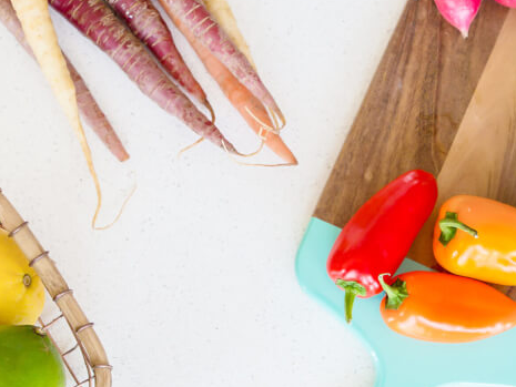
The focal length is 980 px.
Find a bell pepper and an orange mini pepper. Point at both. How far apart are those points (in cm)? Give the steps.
Bell pepper: at (381, 235), depth ≈ 55.0 cm
Orange mini pepper: at (446, 307), depth ≈ 55.5 cm
Gap in the image plane ≈ 5.6 cm
Depth gap = 55.5 − 55.0 = 0.5 cm
Straight-line distance = √(gap in the image plane² + depth gap²) = √(5.6² + 0.5²) = 5.6 cm
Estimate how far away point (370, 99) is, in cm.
58.6
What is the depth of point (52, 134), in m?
0.59
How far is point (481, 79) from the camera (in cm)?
59.0
